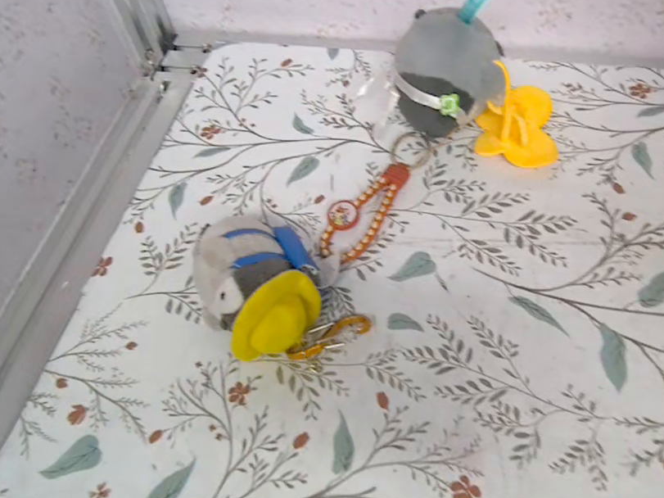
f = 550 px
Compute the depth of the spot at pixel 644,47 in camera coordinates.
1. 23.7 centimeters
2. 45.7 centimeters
2

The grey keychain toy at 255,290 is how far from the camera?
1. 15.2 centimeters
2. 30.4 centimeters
2

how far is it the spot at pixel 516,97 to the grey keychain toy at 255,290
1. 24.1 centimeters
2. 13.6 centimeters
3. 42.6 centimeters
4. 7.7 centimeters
1

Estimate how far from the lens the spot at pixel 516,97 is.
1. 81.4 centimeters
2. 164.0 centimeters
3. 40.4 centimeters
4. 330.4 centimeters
3

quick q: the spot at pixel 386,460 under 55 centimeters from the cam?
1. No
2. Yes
2

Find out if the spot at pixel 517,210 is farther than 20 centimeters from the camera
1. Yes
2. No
1

